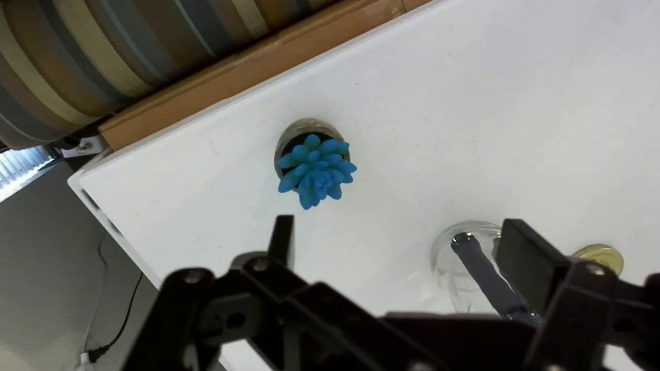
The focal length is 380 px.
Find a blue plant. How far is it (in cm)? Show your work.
Position in the image: (322, 171)
Edges: (299, 194), (336, 140)
Apparent span = √((336 − 299)² + (194 − 140)²) = 65 px
Real span ≈ 4.8 cm
Depth = focal length × real span ÷ apparent span = 380 × 4.8 ÷ 65 = 28.1 cm
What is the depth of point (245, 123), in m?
0.334
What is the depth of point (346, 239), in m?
0.394
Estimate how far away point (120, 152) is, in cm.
35.3
